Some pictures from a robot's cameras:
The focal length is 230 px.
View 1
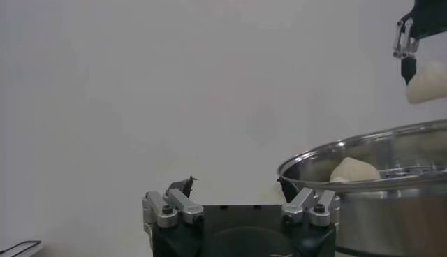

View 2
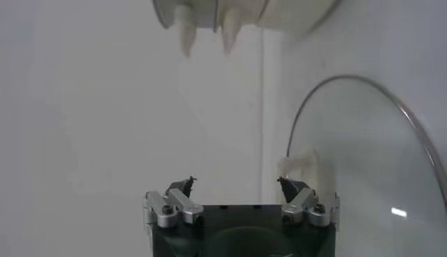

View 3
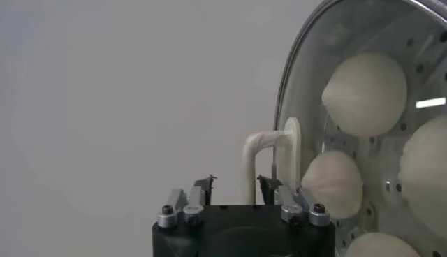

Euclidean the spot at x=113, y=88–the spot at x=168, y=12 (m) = 0.204
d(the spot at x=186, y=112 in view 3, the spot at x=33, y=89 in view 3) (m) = 0.319
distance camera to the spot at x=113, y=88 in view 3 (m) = 0.483
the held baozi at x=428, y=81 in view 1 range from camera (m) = 0.306
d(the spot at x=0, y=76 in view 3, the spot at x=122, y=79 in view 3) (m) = 0.244
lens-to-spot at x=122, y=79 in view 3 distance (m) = 0.485
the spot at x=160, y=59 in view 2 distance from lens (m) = 0.579
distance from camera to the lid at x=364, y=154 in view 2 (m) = 0.232
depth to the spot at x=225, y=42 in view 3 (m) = 0.508
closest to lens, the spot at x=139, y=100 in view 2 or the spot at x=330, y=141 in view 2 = spot at x=330, y=141 in view 2
